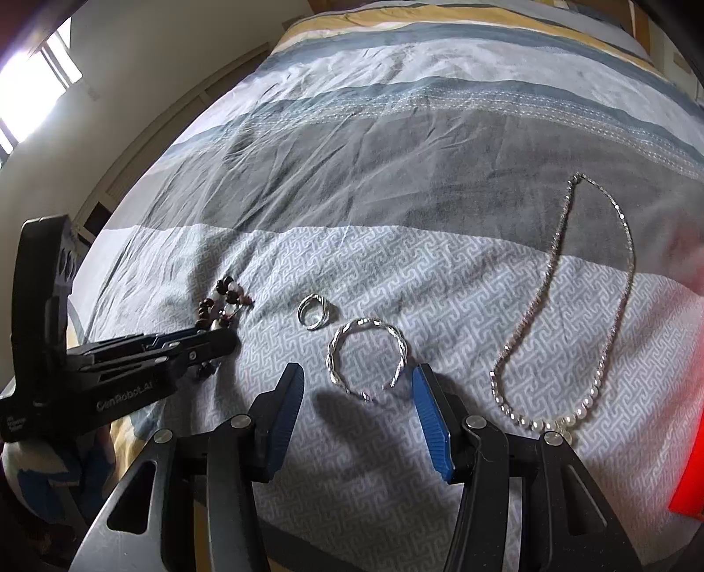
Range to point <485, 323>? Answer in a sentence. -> In this image, the depth of point <485, 323> is roughly 0.116 m.
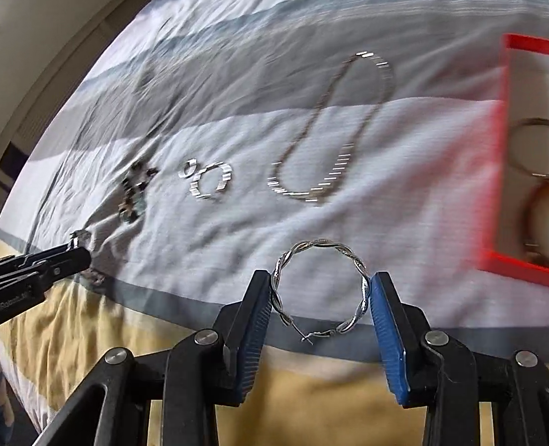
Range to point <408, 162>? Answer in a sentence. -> In this image, the depth of point <408, 162> is roughly 0.201 m.
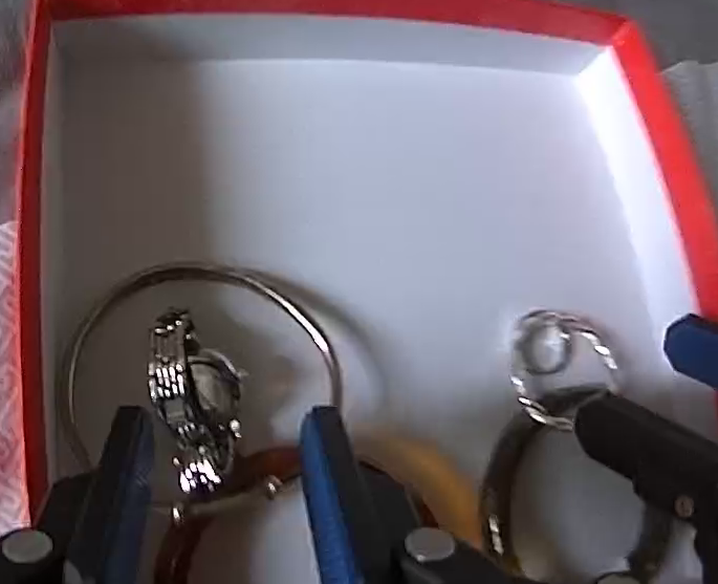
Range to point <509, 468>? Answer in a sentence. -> In this image, the depth of point <509, 468> is roughly 0.180 m.
